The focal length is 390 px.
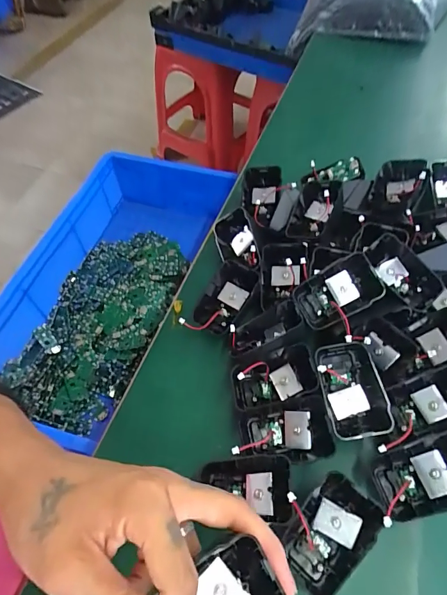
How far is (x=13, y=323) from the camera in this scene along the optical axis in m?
0.752

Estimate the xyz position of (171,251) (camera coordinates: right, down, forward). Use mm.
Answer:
(-120, -106, 889)

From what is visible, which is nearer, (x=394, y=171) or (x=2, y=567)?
(x=2, y=567)

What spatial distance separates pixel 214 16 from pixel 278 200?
3.402ft

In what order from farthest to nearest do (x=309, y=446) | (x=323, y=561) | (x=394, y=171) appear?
(x=394, y=171) → (x=309, y=446) → (x=323, y=561)

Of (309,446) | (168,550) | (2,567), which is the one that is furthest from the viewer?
(2,567)

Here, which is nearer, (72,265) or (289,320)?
(289,320)

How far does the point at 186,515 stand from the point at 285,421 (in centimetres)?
11.7

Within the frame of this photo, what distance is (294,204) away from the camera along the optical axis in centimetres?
40.5

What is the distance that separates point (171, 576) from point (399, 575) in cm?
16.1

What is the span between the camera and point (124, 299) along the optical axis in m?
0.823

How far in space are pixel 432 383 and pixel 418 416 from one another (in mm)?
28

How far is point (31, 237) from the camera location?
5.276ft

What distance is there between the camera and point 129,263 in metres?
0.879

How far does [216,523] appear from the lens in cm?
20.8

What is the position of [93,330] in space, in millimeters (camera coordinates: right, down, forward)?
(-261, 66, 775)

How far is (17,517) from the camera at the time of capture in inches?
7.44

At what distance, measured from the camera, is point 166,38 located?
1227mm

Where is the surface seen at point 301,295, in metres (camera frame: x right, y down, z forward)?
(0.069, -0.002, 0.342)

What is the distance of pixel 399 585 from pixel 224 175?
0.783 m

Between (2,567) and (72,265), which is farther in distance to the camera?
(72,265)

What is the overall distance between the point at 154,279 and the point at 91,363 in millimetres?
225

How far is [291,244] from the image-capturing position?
37.1cm
